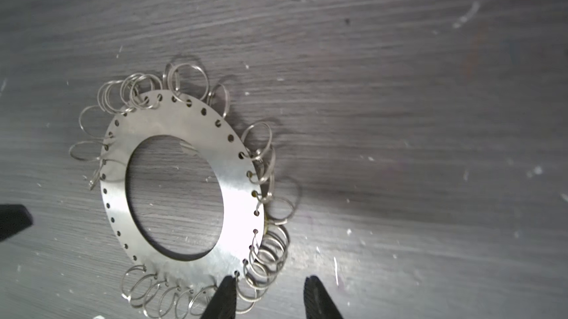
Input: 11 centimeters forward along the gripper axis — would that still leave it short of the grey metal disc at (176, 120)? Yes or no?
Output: No
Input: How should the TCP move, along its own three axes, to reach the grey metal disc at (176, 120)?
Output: Left: 0.061 meters, up: 0.043 meters and forward: 0.082 meters
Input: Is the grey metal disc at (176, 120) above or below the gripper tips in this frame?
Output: Above
